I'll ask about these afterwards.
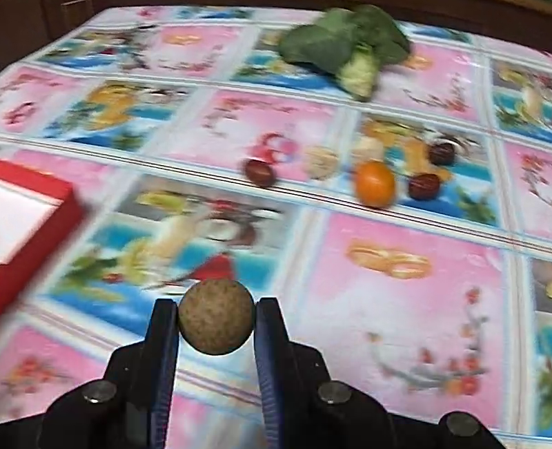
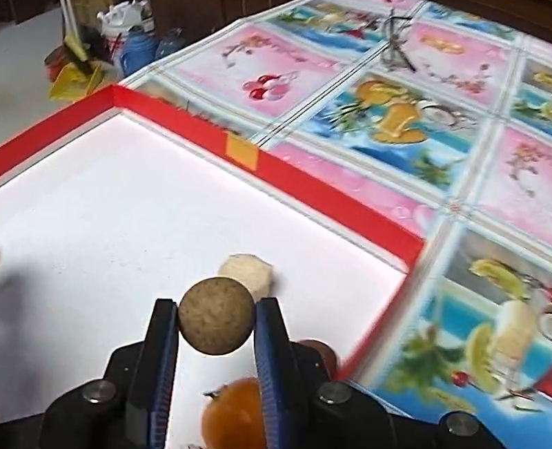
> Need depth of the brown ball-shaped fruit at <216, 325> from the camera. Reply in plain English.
Somewhere near 102 mm.
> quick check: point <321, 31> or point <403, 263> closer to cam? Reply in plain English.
Point <403, 263> sits closer.
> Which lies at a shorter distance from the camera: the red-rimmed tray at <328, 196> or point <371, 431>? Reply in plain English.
Point <371, 431> is closer to the camera.
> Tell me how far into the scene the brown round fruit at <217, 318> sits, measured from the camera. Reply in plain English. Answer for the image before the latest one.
Roughly 104 mm from the viewpoint.
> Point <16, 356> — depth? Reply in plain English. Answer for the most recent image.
Depth: 167 mm.
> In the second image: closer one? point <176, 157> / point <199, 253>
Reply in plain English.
Point <199, 253> is nearer the lens.
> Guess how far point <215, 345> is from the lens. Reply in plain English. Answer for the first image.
The depth is 108 mm.
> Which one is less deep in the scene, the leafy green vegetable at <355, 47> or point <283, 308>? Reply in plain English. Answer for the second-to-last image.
Going with point <283, 308>.
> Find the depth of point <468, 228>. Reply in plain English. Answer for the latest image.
Looks like 238 mm.
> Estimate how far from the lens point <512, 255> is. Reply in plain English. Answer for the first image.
Roughly 244 mm.
